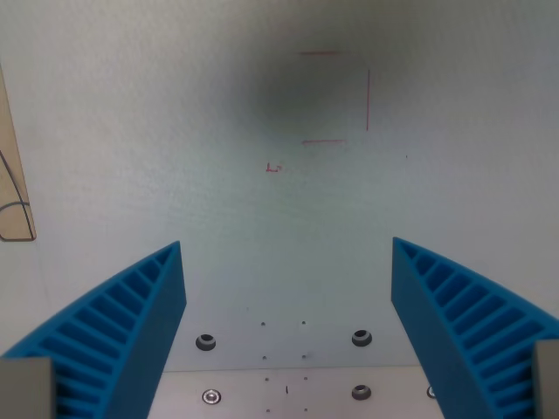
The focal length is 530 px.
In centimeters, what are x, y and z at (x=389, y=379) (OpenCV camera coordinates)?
(11.6, 17.9, 57.8)

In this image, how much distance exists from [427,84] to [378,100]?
4.1 cm

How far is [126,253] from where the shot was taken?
1.656 ft

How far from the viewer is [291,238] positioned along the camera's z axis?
0.502 metres

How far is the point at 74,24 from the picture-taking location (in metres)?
0.412

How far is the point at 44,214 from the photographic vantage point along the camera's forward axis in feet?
1.590

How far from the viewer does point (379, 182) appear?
47.7 centimetres

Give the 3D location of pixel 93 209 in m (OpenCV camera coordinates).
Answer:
(-0.172, -0.006, 0.483)

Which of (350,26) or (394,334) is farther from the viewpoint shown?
(394,334)

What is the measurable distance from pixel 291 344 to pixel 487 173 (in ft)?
0.852

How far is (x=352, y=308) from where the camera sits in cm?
54.0

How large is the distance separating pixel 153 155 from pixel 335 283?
0.215 metres

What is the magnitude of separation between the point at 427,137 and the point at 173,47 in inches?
8.86

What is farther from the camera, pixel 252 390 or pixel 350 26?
pixel 252 390

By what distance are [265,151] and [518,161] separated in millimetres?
224

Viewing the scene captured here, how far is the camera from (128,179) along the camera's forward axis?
470 mm

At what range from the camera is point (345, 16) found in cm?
41.2

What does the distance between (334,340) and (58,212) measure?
30.1cm

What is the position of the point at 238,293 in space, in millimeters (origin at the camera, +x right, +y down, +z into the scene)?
(-45, 79, 529)

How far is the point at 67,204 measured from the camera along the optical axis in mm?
480
